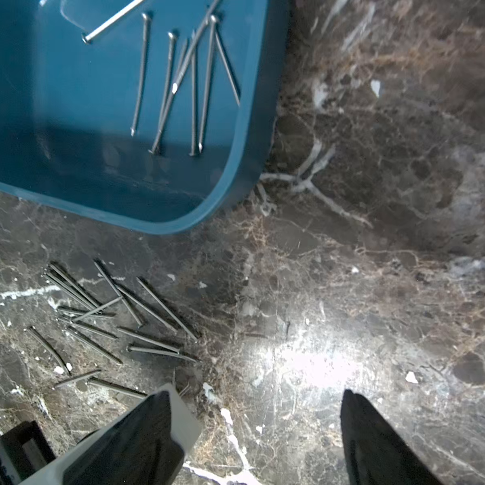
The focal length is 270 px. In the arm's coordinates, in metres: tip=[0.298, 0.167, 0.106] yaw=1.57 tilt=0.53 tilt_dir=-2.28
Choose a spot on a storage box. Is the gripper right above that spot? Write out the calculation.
Storage box: at (35, 104)
Going straight down, the gripper lands at: (311, 313)
Error right in the image ~ -0.243 m
Error up in the image ~ 0.148 m
Image right, in the arm's axes = (cos(yaw), sin(yaw)) = (cos(1.57), sin(1.57)) = (0.001, 1.000)
Image up, in the arm's axes = (-sin(yaw), cos(yaw)) = (-1.000, 0.001)
Move = error right * image right + error up * image up = -0.243 * (0.001, 1.000) + 0.148 * (-1.000, 0.001) = (-0.148, -0.243) m
New position = tip + move = (0.298, 0.167) + (-0.148, -0.243) = (0.150, -0.076) m
Length of the move = sqrt((-0.148)**2 + (-0.243)**2) = 0.285 m
Lined up (within 0.02 m)? 0.285 >= 0.02, so no
